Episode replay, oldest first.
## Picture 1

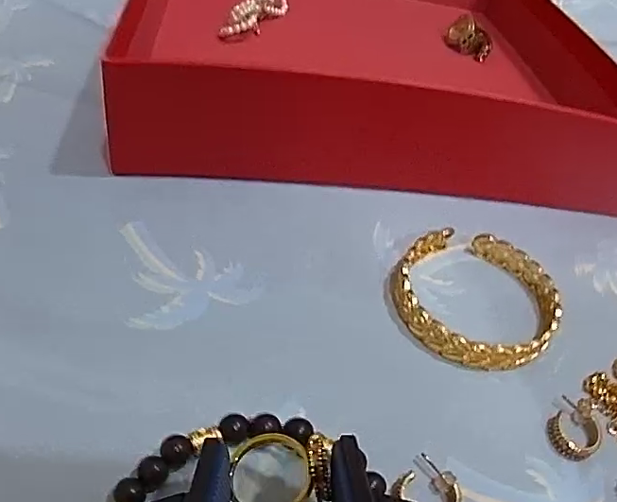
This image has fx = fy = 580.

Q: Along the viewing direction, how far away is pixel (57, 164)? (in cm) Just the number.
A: 21.2
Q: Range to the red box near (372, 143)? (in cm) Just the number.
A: 21.0
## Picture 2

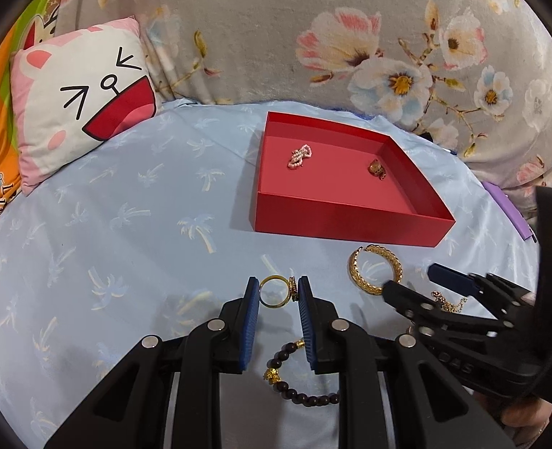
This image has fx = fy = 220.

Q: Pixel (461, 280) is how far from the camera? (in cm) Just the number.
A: 14.2
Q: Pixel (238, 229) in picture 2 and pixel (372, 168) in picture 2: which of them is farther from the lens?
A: pixel (372, 168) in picture 2
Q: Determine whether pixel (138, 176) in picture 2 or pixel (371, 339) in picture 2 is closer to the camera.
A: pixel (371, 339) in picture 2
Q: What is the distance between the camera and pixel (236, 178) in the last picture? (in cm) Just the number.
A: 28.2
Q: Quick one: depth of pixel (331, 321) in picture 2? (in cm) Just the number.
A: 7.9
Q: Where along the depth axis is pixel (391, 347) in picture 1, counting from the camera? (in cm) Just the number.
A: 17.1
